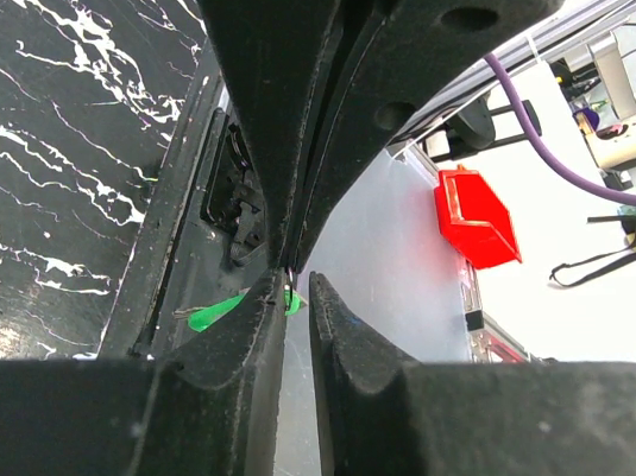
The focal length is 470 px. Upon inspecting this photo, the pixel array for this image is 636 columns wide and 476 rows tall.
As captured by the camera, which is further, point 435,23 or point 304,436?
point 304,436

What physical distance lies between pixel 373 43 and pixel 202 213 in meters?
0.321

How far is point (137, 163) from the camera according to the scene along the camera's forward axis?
34.4cm

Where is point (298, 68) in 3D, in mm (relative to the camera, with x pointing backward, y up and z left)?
(-81, 30, 3)

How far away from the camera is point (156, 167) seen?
1.171 feet

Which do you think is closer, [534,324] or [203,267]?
[203,267]

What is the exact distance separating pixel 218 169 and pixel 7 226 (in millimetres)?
180

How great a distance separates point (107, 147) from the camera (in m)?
0.328

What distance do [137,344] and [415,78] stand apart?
0.271 meters

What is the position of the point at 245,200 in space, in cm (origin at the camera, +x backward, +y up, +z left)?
(-41.6, 3.4, 6.5)

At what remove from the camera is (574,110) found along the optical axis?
9.102 ft

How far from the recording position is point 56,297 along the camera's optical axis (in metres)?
0.263

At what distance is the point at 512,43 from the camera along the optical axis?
63.9 cm

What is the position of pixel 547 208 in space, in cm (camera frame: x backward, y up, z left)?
(-240.9, 15.3, -117.4)

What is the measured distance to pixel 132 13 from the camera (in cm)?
39.7

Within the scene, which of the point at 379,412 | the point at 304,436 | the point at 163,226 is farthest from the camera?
the point at 304,436

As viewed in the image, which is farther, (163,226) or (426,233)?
(426,233)

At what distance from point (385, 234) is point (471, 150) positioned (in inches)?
48.60

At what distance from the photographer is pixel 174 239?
1.151ft

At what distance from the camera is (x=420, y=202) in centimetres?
77.2

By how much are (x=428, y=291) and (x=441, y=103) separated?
281mm

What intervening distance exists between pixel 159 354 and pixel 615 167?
315.8 centimetres

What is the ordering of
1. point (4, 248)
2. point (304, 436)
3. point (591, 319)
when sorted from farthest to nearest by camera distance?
point (591, 319), point (304, 436), point (4, 248)
